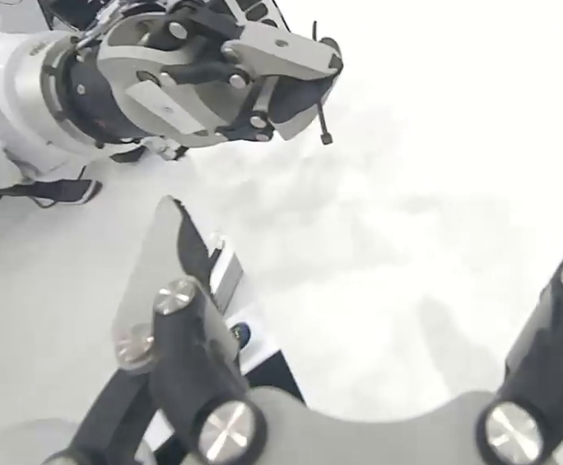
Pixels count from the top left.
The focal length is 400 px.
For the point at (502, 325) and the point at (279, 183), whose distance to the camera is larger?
The point at (279, 183) sits farther back.
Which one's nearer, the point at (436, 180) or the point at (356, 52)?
The point at (436, 180) is closer to the camera.
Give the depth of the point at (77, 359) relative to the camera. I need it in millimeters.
The camera is 1732 mm from the point at (77, 359).
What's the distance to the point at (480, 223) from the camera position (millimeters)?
About 234 mm from the camera.
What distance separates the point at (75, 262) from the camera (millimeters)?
It's about 1980 mm away.
